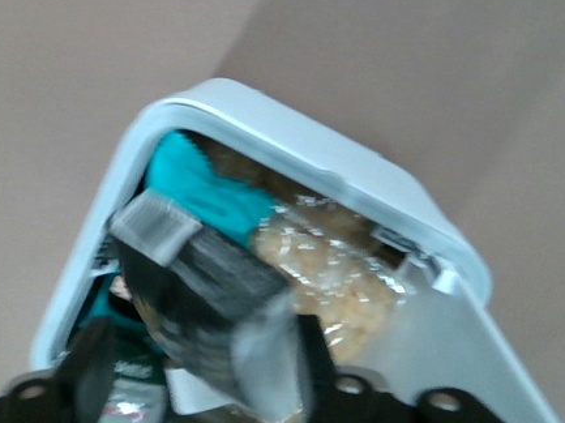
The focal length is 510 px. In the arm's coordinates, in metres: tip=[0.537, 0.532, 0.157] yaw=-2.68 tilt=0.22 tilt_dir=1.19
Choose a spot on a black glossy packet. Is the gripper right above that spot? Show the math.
Black glossy packet: pixel (208, 283)
Going straight down, the gripper lands at: (203, 337)
Error right in the picture: about 0.003 m
Error up in the picture: about 0.021 m
Picture right, in the arm's axes = (cos(yaw), sin(yaw)) = (cos(-2.68), sin(-2.68)) = (-0.895, -0.445)
Picture up, in the arm's axes = (-sin(yaw), cos(yaw)) = (0.445, -0.895)
Move = error right * picture right + error up * picture up = 0.003 * (-0.895, -0.445) + 0.021 * (0.445, -0.895) = (0.007, -0.020) m
Target = tip + move = (0.537, 0.532) + (0.007, -0.020) = (0.544, 0.512) m
Distance to move = sqrt(0.007^2 + (-0.020)^2) = 0.021 m
Lined up (within 0.02 m)? 0.021 >= 0.02, so no
